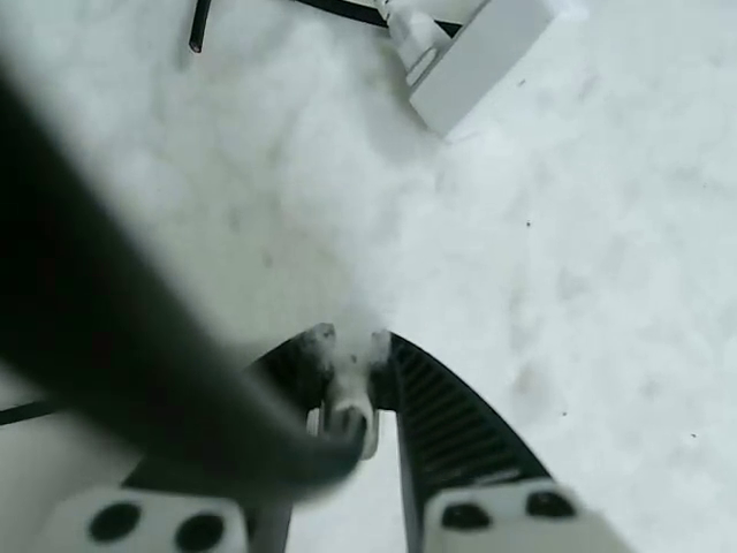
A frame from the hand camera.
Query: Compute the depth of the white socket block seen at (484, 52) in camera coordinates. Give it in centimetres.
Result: 13.8 centimetres
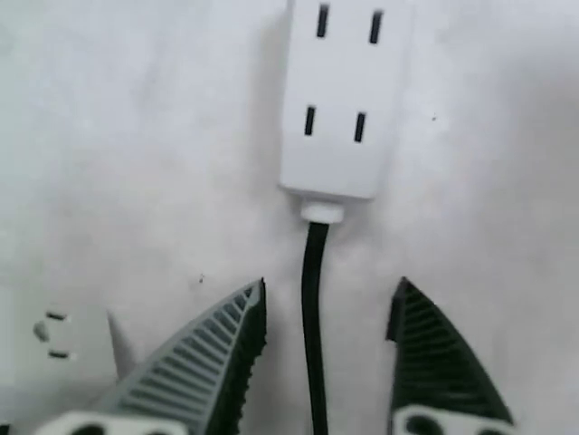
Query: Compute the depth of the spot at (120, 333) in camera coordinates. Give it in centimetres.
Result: 13.7 centimetres
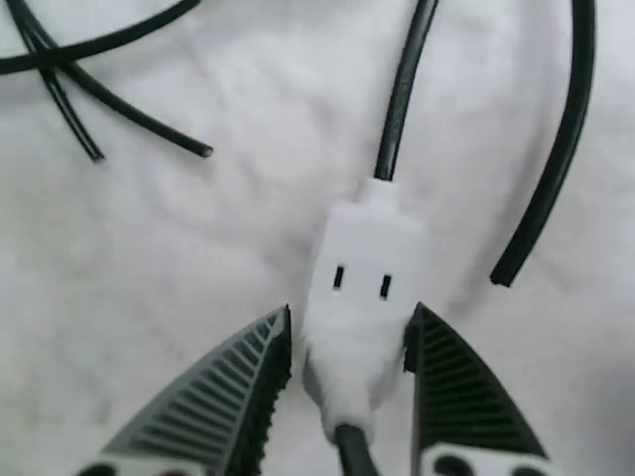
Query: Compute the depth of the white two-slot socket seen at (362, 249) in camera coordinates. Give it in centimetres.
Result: 11.1 centimetres
